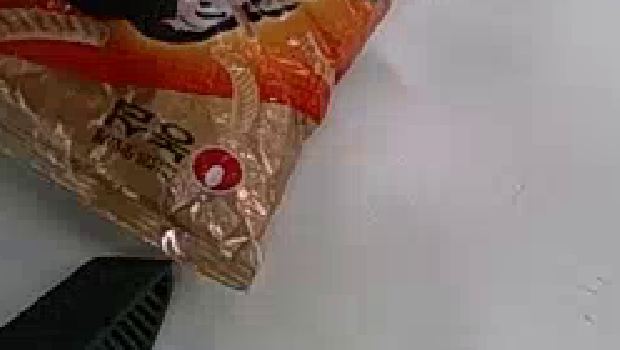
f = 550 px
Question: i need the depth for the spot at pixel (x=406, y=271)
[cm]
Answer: Approx. 20.3 centimeters

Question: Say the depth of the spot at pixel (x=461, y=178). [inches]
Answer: Approx. 9.2 inches

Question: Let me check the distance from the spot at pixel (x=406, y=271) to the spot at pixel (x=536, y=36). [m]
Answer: Approx. 0.186 meters

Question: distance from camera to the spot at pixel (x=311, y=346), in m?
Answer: Approx. 0.181 meters

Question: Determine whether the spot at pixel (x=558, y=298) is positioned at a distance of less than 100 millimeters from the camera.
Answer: Nope

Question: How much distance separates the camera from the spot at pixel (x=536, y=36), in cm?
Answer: Approx. 30.8 centimeters

